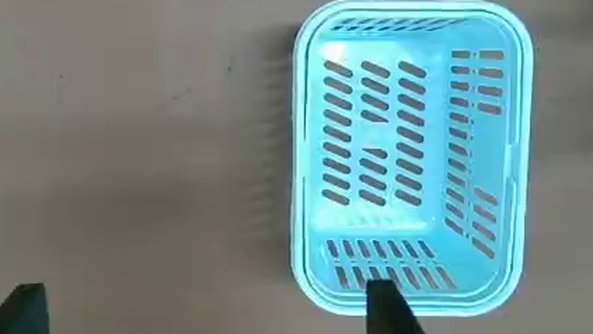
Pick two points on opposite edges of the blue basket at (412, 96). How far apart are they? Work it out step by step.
True size ≈ 19.8 cm
Opposite edges: (294, 155), (527, 158)
Size in pixels = sqrt((527 - 294)^2 + (158 - 155)^2) = 233 px
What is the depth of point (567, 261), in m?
0.621
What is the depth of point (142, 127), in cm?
61.9
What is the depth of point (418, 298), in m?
0.486
